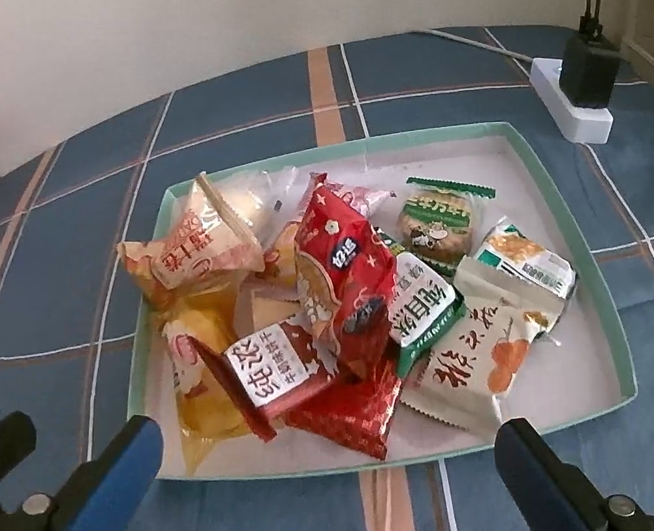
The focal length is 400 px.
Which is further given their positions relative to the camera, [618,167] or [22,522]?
[618,167]

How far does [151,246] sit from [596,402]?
299 mm

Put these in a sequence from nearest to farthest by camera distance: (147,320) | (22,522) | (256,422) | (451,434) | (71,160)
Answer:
(22,522) → (256,422) → (451,434) → (147,320) → (71,160)

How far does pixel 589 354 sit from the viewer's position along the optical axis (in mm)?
202

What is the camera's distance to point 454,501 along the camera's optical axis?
0.178 metres

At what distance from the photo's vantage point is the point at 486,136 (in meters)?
0.298

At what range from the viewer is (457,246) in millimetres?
243

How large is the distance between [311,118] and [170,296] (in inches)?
9.42

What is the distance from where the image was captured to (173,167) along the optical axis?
386mm

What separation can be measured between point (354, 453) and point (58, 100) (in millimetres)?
607

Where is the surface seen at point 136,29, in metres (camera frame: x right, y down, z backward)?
(-0.248, -0.319, -0.418)

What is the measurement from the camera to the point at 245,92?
0.444 m

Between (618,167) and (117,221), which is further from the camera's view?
(117,221)

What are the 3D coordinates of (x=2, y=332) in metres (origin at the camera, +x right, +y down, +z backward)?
(-0.344, 0.061, -0.315)

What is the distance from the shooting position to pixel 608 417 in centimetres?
18.1

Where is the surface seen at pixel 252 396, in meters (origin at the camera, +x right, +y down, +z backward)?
(-0.033, 0.057, -0.166)

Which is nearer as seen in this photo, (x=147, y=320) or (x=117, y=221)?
(x=147, y=320)

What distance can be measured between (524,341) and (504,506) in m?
0.091

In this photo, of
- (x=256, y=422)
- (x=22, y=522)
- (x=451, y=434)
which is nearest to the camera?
(x=22, y=522)

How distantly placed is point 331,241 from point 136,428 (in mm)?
111

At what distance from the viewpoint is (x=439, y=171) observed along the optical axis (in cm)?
31.0

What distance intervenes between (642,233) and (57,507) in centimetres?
36.3

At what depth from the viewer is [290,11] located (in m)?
0.438
